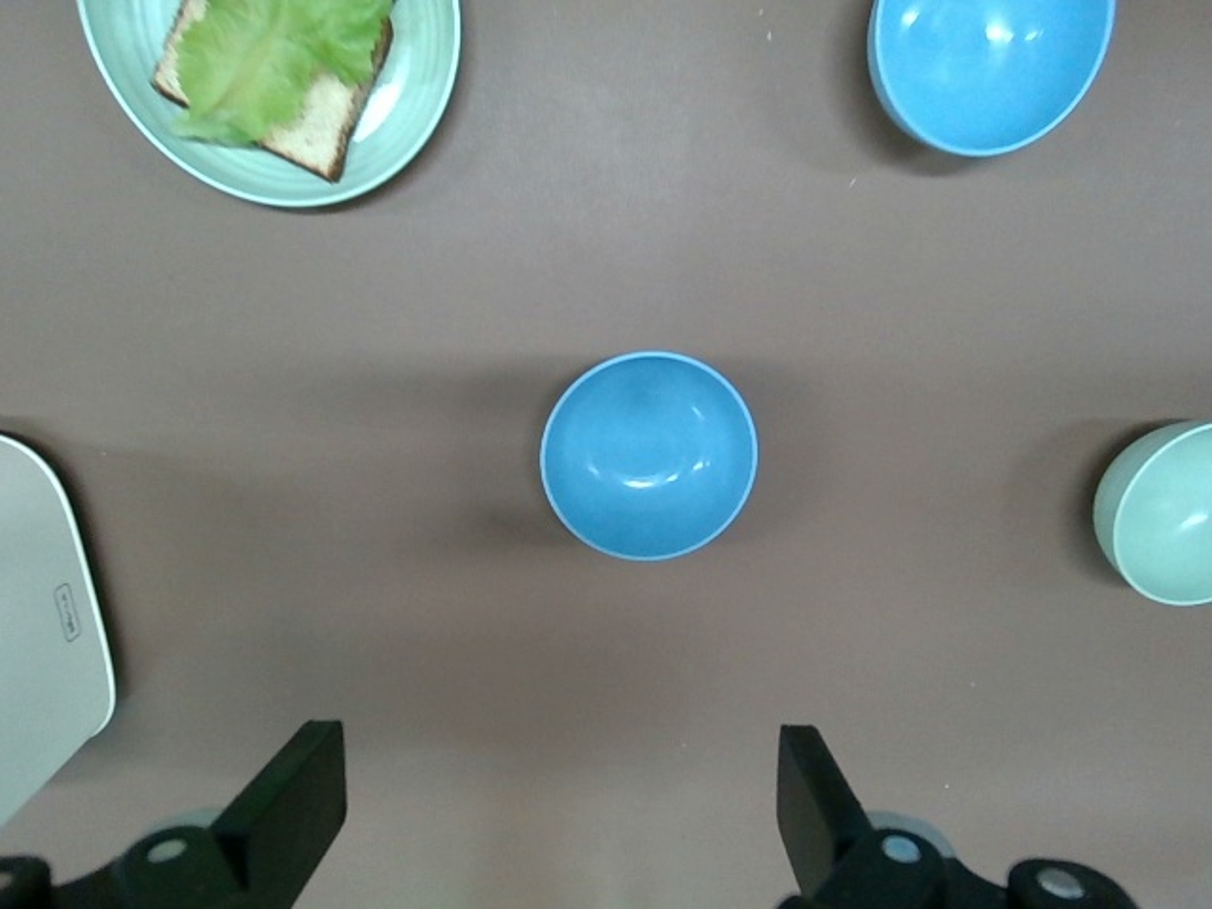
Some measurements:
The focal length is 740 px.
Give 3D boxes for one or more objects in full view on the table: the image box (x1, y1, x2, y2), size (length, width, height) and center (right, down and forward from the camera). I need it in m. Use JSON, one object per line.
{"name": "blue bowl", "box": [540, 352, 758, 561], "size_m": [0.135, 0.128, 0.040], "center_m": [0.027, 0.000, 0.483]}

